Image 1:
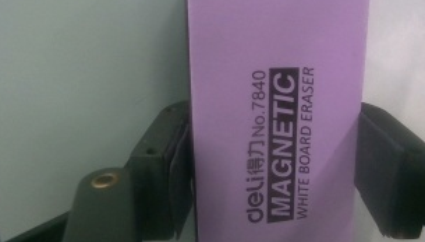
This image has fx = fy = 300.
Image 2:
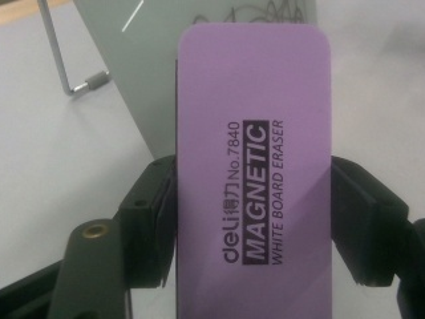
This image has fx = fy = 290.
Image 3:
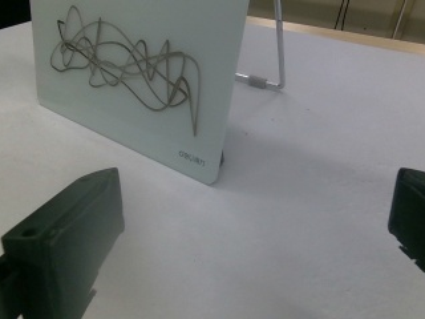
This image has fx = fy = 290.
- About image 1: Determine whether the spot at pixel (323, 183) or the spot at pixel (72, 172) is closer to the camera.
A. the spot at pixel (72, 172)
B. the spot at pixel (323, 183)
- B.
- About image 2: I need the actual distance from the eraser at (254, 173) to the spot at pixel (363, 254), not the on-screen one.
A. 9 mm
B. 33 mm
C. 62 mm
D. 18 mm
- B.
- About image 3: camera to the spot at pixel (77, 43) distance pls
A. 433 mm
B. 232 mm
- B.
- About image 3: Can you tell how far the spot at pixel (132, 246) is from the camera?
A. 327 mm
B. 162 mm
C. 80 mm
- B.
